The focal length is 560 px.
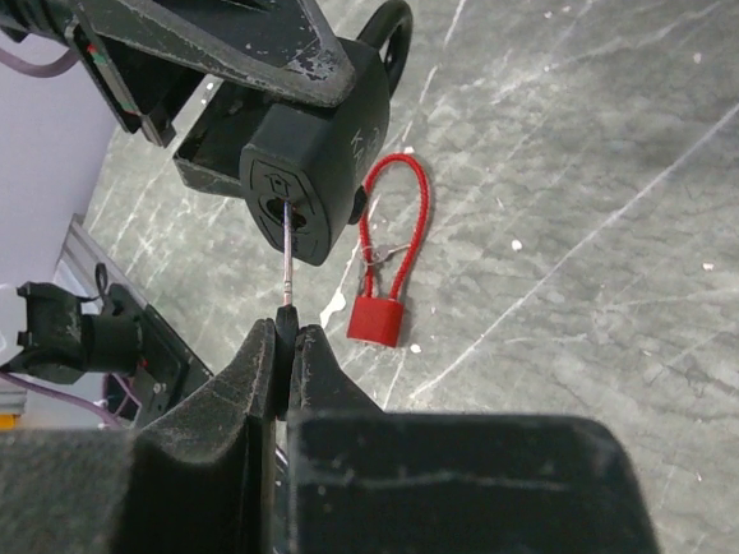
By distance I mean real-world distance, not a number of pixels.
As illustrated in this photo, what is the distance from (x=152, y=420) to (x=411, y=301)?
0.33 meters

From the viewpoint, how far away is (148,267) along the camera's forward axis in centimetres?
62.6

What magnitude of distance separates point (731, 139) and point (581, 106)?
0.257ft

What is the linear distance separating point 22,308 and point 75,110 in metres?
0.36

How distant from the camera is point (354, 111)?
0.492 ft

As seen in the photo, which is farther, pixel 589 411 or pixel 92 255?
pixel 92 255

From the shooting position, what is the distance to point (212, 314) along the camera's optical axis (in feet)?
1.74

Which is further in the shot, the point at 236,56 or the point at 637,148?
the point at 637,148

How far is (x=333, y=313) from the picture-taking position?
430mm

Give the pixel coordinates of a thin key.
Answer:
(287, 248)

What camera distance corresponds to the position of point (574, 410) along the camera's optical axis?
1.019ft

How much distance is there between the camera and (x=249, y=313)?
0.50 meters

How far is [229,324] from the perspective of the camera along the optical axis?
0.51m

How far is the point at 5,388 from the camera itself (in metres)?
0.79

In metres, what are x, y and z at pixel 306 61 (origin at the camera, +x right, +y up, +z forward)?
(-0.017, 0.057, 0.145)

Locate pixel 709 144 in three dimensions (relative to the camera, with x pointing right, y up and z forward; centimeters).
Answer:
(16.7, 6.6, 28.8)

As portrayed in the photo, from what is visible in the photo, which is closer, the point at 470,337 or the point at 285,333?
the point at 285,333

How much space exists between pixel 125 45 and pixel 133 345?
469 mm
